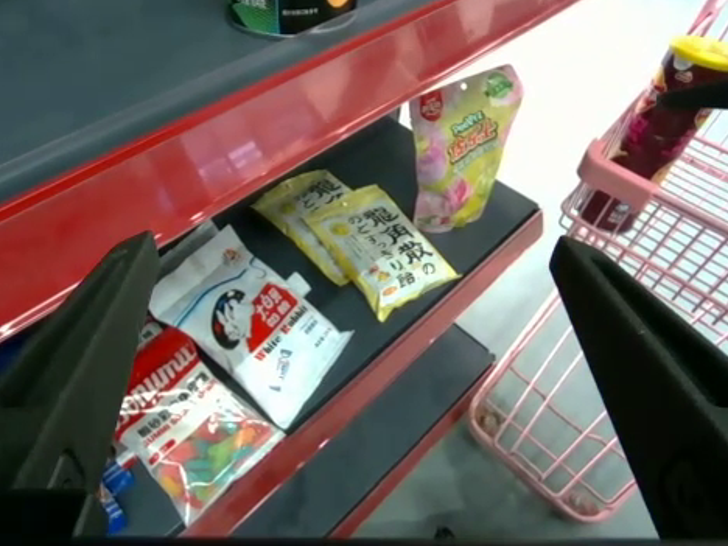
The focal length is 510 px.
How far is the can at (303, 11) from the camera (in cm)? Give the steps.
Real size ≈ 5.8 cm
Endpoints: (227, 11), (350, 11)
Size in the image = 350 − 227 = 123 px
Distance = focal length × real size ÷ size in the image = 510 × 5.8 ÷ 123 = 24.0 cm
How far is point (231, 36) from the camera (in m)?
0.234
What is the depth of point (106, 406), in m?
0.094
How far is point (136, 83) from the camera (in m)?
0.211
